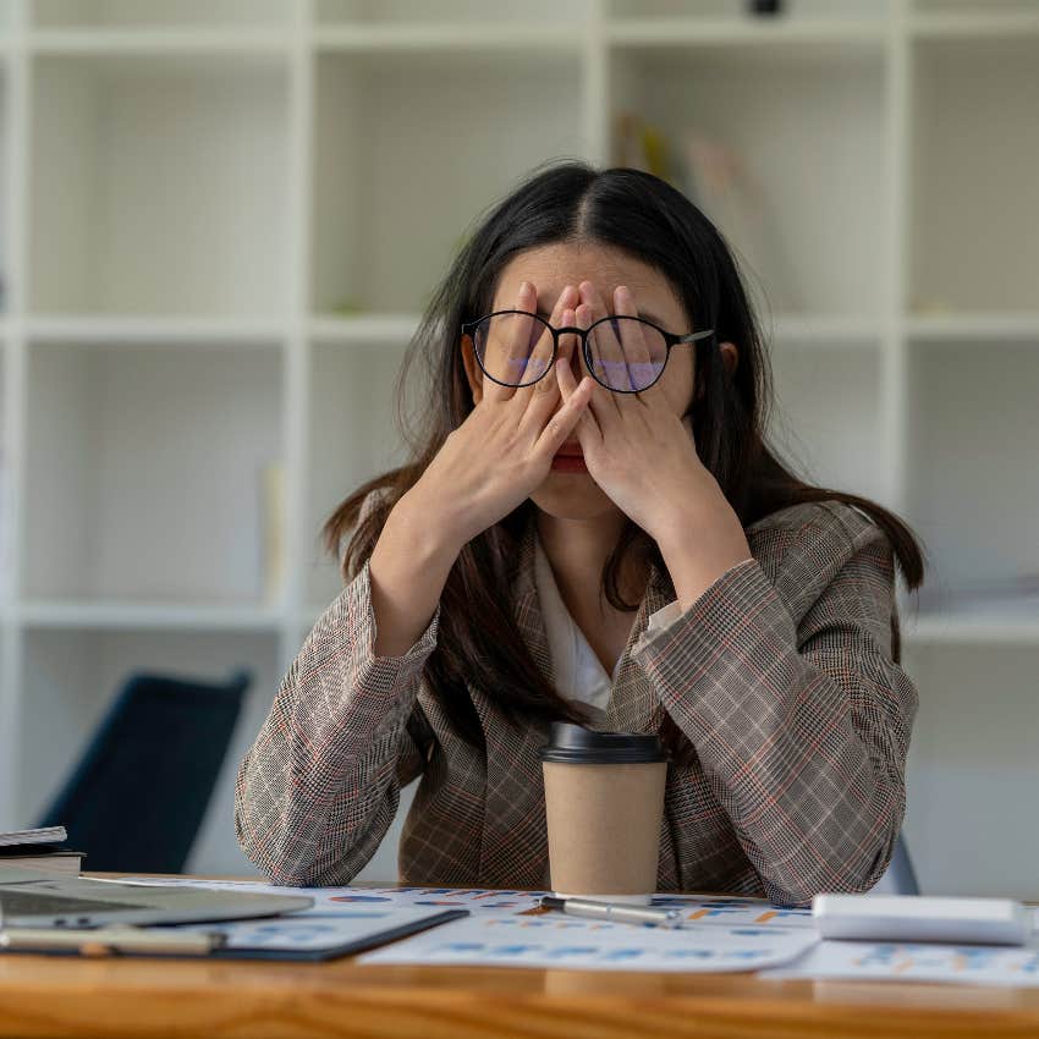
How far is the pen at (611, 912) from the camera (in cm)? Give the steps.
Opposite edges: (540, 901), (681, 919)
Actual size across the line of sight ≈ 7.4 cm
Size in the image = sqrt((681 - 540)^2 + (919 - 901)^2) = 142 px
Focal length ≈ 2590 px
Depth = focal length * actual size / size in the image = 2590 * 7.4 / 142 = 135.0 cm
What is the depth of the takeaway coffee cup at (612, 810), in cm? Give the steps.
Opposite edges: (595, 730), (595, 898)
Actual size across the line of sight ≈ 9.3 cm
Size in the image = 898 - 730 = 168 px
Depth = focal length * actual size / size in the image = 2590 * 9.3 / 168 = 143.4 cm
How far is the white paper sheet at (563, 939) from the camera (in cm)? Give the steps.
Opposite edges: (414, 936), (808, 951)
Actual size across the line of sight ≈ 19.2 cm
Size in the image = sqrt((808 - 414)^2 + (951 - 936)^2) = 394 px
Depth = focal length * actual size / size in the image = 2590 * 19.2 / 394 = 126.2 cm
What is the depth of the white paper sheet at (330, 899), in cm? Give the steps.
Opposite edges: (116, 879), (541, 899)
Actual size across the line of sight ≈ 23.9 cm
Size in the image = sqrt((541 - 116)^2 + (899 - 879)^2) = 425 px
Depth = focal length * actual size / size in the image = 2590 * 23.9 / 425 = 145.6 cm
